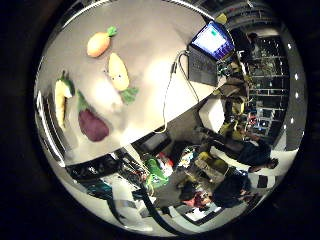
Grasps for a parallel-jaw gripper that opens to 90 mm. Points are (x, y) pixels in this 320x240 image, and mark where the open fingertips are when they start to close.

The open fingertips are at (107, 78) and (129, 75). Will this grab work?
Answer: Yes

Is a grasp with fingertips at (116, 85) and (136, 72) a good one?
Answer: No

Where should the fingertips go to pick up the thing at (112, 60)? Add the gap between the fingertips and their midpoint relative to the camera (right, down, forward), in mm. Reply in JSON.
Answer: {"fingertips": [[110, 84], [129, 71]], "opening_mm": 90, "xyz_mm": [-189, -86, 245]}

